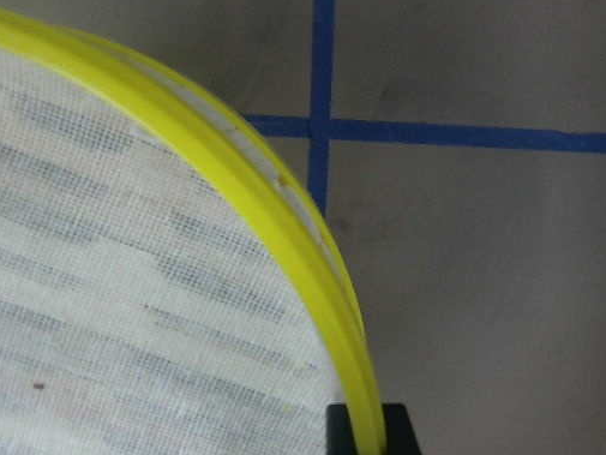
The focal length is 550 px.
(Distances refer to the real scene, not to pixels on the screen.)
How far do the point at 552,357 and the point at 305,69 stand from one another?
19.7 centimetres

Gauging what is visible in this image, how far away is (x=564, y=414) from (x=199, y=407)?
0.226m

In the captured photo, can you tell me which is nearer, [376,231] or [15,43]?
[15,43]

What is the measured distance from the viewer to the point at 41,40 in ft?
0.365

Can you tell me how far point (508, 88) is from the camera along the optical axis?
26.2cm

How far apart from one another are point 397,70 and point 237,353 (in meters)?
0.168

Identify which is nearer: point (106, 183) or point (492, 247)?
point (106, 183)

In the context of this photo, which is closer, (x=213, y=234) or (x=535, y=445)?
(x=213, y=234)

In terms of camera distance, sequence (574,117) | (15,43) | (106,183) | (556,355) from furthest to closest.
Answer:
(556,355) > (574,117) > (106,183) > (15,43)

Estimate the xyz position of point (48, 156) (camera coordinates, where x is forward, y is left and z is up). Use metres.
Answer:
(0.136, 0.061, 0.017)

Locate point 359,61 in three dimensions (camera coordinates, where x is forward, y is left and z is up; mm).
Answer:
(263, -27, 79)

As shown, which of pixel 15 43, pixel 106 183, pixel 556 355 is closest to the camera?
pixel 15 43

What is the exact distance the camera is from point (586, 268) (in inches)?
10.96

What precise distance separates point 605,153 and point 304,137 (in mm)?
148

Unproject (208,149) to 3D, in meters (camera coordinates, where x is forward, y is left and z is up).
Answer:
(0.113, 0.019, 0.016)

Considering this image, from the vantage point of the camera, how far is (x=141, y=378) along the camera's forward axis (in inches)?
6.12

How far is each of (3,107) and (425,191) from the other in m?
0.193

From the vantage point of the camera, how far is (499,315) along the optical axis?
0.936 ft

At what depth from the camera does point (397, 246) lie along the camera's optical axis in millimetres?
280

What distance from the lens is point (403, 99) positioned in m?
0.265

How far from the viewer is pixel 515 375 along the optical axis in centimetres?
29.2

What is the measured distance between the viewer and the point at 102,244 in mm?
143
